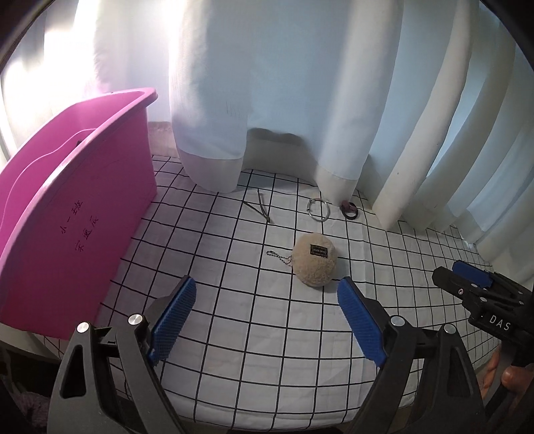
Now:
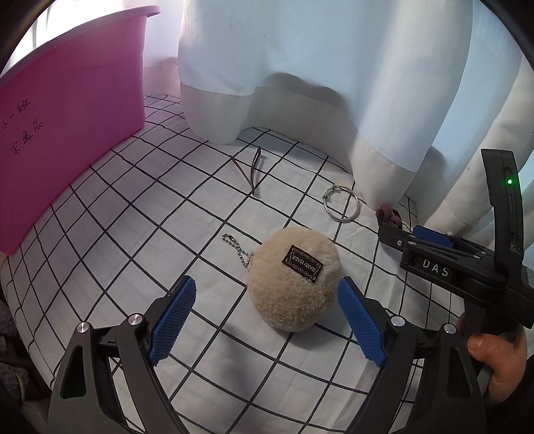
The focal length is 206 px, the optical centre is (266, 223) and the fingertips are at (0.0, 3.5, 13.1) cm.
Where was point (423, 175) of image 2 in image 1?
[364, 173]
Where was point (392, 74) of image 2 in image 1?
[336, 129]
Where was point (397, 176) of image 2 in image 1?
[348, 184]
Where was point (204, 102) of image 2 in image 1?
[211, 166]
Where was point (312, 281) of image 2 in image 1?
[326, 257]
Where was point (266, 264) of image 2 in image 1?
[304, 257]
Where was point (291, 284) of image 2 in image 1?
[318, 261]
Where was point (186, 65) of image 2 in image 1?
[188, 139]
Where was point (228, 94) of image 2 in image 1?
[230, 159]
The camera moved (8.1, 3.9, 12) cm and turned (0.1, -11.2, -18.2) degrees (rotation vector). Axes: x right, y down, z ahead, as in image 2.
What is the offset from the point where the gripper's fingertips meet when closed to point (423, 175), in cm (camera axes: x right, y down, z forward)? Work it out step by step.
In image 1: (364, 173)
Lens distortion: too large to triangulate
Estimated depth: about 21.5 cm
Right of the camera: about 21.5 cm
Down from the camera: about -6.6 cm
Offset = (right, down, depth) - fingertips = (21.5, -6.6, 21.5) - (0.0, 3.5, 13.1) = (21.5, -10.1, 8.4) cm
If I closed now, would that point be between the fingertips? no
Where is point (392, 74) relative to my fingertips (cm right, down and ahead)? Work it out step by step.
In image 1: (336, 129)
Lens distortion: too large to triangulate
Estimated depth: about 11.7 cm
Right of the camera: about 10.9 cm
Down from the camera: about -12.9 cm
Offset = (right, down, depth) - fingertips = (10.9, -12.9, 11.7) - (0.0, 3.5, 13.1) = (10.9, -16.4, -1.4) cm
If I closed now, would that point be between the fingertips? no
